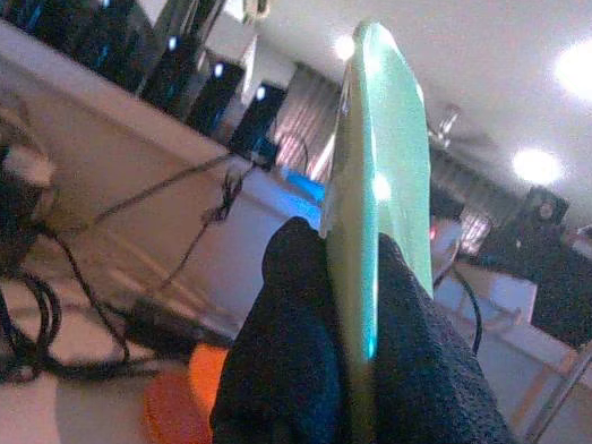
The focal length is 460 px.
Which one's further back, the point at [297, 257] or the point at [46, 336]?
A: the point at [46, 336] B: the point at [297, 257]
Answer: A: the point at [46, 336]
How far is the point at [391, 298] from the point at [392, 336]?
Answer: 0.6 centimeters
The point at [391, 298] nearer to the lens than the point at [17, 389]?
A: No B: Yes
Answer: B: Yes
